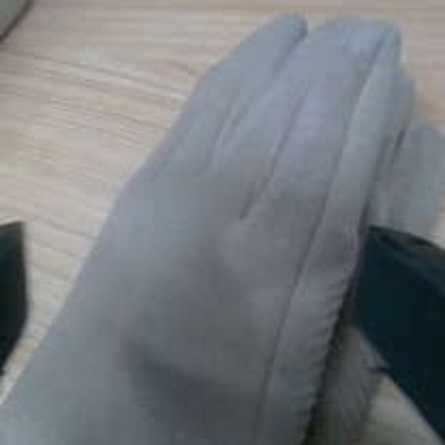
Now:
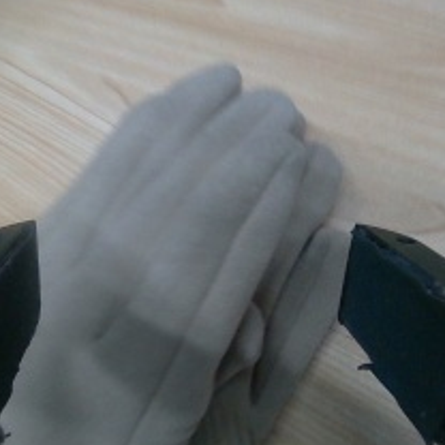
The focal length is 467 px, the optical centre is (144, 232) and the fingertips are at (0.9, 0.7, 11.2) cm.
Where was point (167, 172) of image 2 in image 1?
[247, 115]
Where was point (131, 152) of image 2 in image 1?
[207, 110]
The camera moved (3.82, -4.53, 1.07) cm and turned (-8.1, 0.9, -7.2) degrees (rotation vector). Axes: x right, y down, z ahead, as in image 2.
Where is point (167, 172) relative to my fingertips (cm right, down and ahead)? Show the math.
Match in image 1: (247, 115)
Lens distortion: small
With the camera's turn undone = (247, 115) rotated by (8.1, -0.9, 7.2) degrees = (262, 57)
Disparity in y = 57 - 172 = -115 px
Pixels from centre = 57 - 232 = -175 px
Depth = (focal length * move down - pixels from centre * move ahead) / disparity = (467 * (-4.53) - (-175) * 1.07) / (-115) = (-2115.51 - (-187.25)) / (-115) = -1928.26 / (-115) = 16.8 cm
Right of the camera = (x - centre x) * depth / focal length = (167 - 144) * 16.8 / 467 = 0.8 cm
Down from the camera = (y - centre y) * depth / focal length = (172 - 232) * 16.8 / 467 = -2.2 cm
Offset = (right, down, depth) - fingertips = (0.8, -2.2, 16.8) - (0.9, 0.7, 11.2) = (-0.1, -2.9, 5.6) cm
Would closing now pinch that exact spot? no
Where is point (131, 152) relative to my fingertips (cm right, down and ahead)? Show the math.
Match in image 1: (207, 110)
Lens distortion: small
With the camera's turn undone = (207, 110) rotated by (8.1, -0.9, 7.2) degrees = (222, 46)
Disparity in y = 46 - 152 = -106 px
Pixels from centre = 46 - 232 = -186 px
Depth = (focal length * move down - pixels from centre * move ahead) / disparity = (467 * (-4.53) - (-186) * 1.07) / (-106) = (-2115.51 - (-199.02)) / (-106) = -1916.49 / (-106) = 18.1 cm
Right of the camera = (x - centre x) * depth / focal length = (131 - 144) * 18.1 / 467 = -0.5 cm
Down from the camera = (y - centre y) * depth / focal length = (152 - 232) * 18.1 / 467 = -3.1 cm
Offset = (right, down, depth) - fingertips = (-0.5, -3.1, 18.1) - (0.9, 0.7, 11.2) = (-1.4, -3.8, 6.9) cm
Would closing now pinch that exact spot? no
